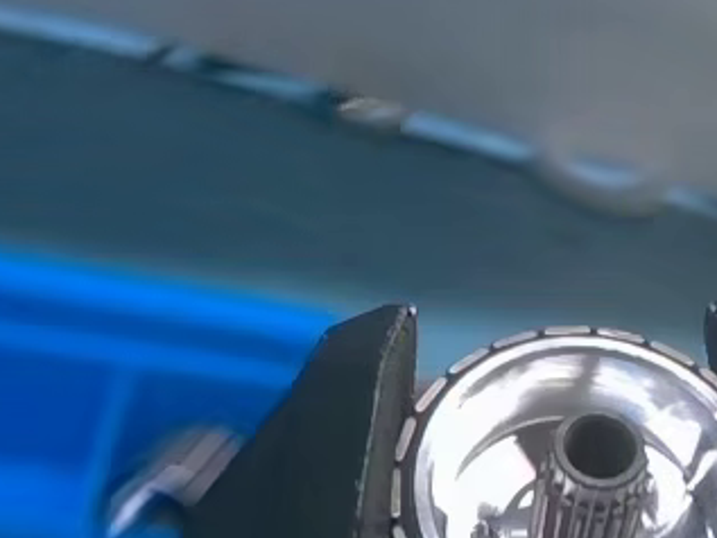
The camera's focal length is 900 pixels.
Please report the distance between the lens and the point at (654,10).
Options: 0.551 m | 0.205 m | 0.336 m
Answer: 0.551 m
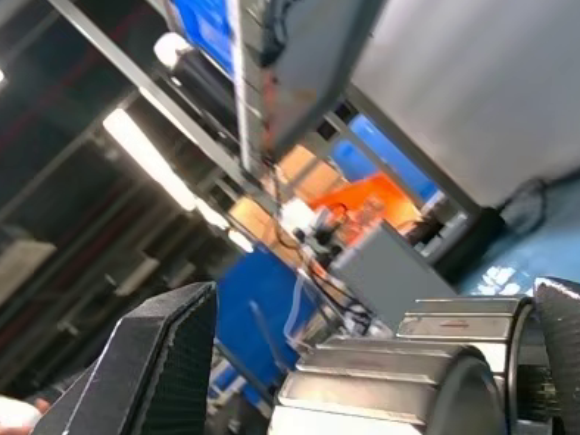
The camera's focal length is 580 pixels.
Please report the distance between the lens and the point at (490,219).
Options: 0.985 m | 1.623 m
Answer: 0.985 m
